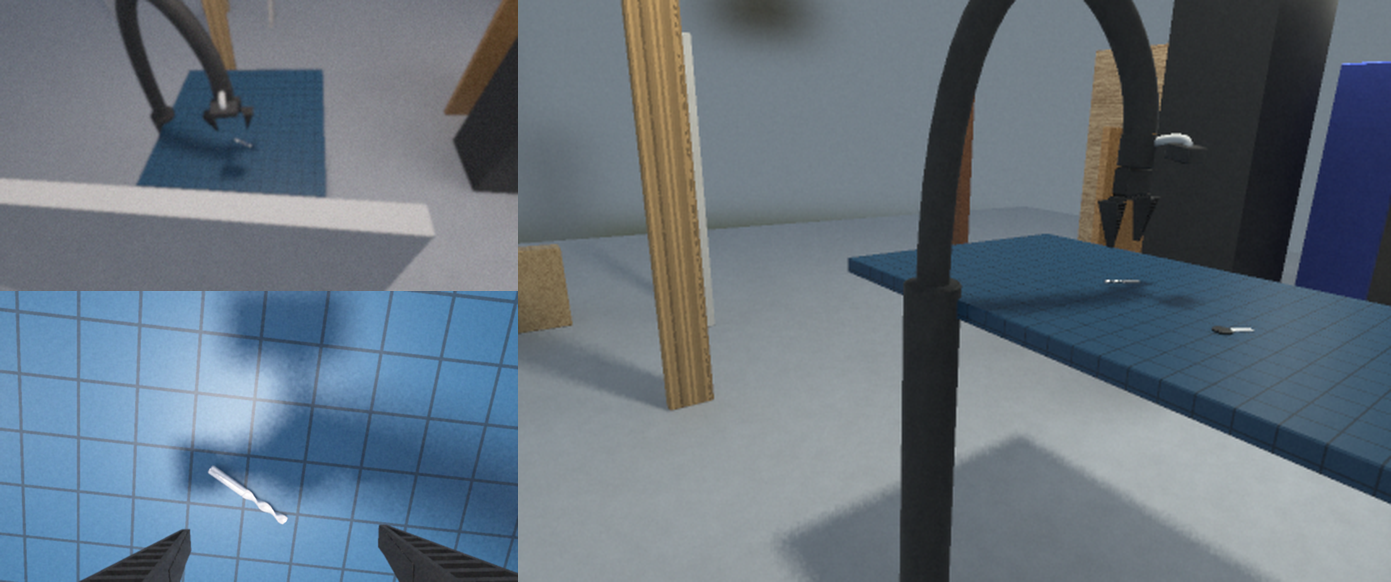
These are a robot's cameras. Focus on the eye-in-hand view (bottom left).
**Estimate the camera's range to point (393,363).**
20.6 cm

**How far from the camera would you say point (505,343) is?**
20.3 cm

**Checking: how far is point (143,345) from my camera right now?**
20.5 cm

**Let me know the depth of point (88,469).**
22.1 cm

